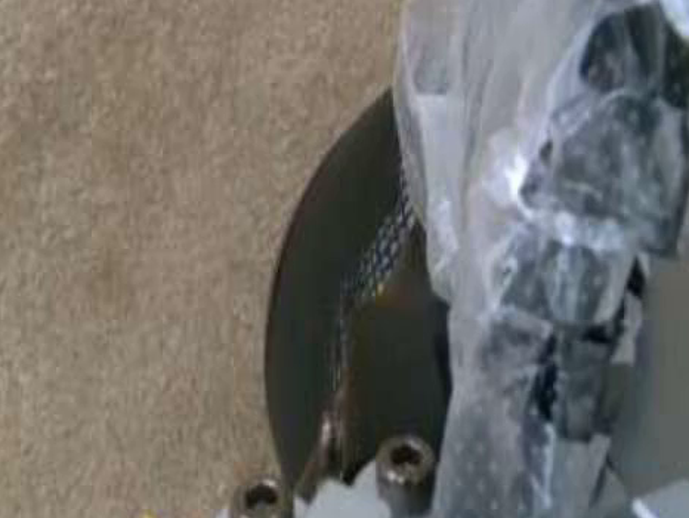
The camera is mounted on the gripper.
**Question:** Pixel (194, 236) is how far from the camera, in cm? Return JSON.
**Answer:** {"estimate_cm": 37.8}

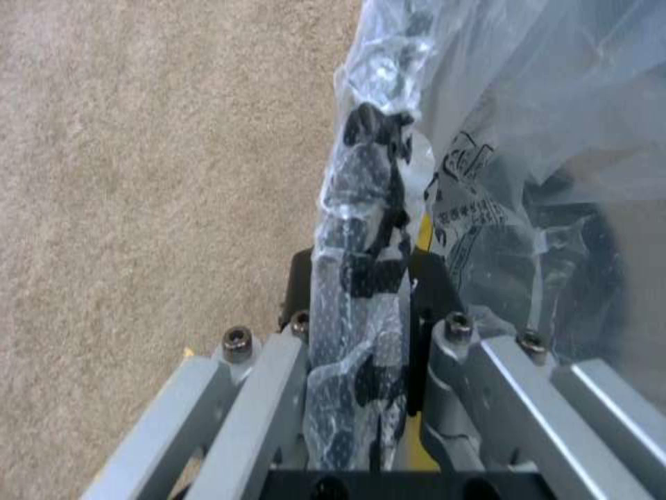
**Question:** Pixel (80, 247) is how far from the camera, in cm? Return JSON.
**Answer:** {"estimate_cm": 34.5}

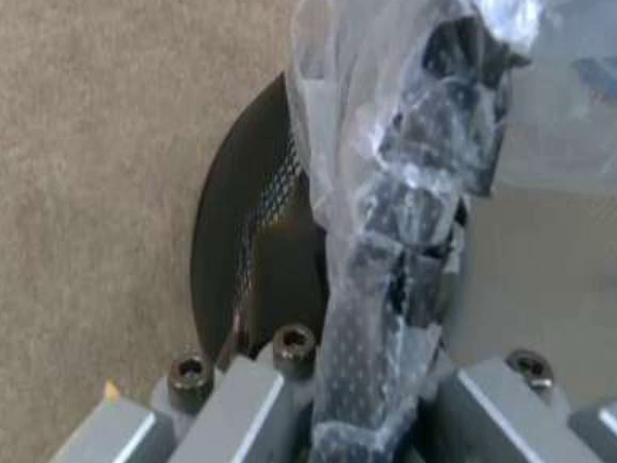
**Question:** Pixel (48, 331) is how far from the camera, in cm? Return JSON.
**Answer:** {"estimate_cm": 33.3}

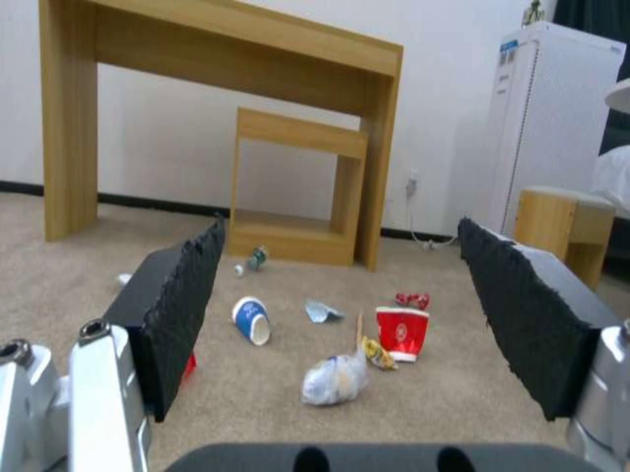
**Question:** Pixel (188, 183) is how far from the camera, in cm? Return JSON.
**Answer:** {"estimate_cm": 188.1}

